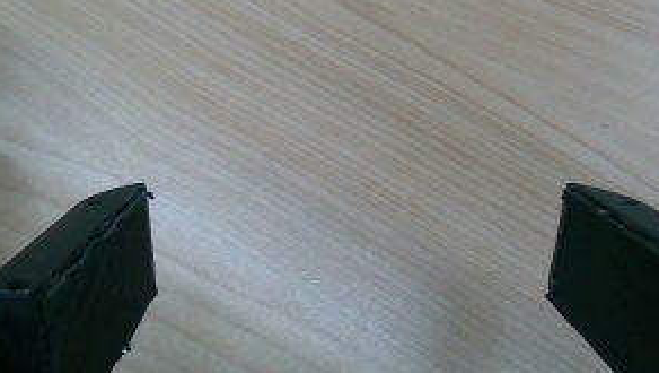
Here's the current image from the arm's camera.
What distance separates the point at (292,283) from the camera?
13.0 centimeters
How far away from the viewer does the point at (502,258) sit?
13.6 centimeters
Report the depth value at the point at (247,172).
14.1 centimeters
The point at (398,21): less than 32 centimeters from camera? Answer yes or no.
Yes
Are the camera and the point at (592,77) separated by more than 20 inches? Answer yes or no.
No
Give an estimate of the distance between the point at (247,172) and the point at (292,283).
3.4 centimeters
